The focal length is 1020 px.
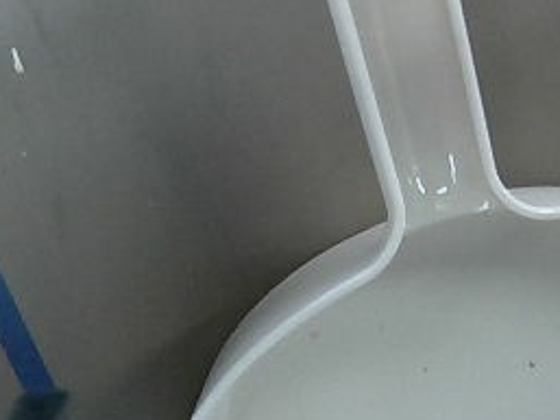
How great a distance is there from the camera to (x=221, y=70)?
319mm

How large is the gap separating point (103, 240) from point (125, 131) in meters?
0.036

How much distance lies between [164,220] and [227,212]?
2.0cm

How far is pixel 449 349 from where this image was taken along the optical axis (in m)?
0.341

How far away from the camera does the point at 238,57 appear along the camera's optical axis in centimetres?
31.8

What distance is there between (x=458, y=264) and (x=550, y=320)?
37mm

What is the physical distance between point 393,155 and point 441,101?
0.023 m

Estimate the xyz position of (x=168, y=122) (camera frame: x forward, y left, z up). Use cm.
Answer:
(32.2, 3.5, 2.8)

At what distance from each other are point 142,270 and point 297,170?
0.195 feet

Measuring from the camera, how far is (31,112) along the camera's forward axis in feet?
1.045

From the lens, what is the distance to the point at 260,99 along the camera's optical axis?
0.322 metres

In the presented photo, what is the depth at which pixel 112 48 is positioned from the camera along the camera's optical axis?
0.316m

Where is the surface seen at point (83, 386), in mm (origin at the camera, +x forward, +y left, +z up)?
(339, 64, -58)

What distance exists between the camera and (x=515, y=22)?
32.0 centimetres

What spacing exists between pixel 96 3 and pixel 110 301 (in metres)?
0.096

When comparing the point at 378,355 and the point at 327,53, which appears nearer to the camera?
the point at 327,53

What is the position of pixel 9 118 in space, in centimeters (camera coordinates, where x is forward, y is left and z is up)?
(31.9, 8.4, 2.9)

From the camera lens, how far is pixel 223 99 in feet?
1.053

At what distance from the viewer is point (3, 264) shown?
1.079 feet

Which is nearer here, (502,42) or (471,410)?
(502,42)

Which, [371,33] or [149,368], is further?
[149,368]
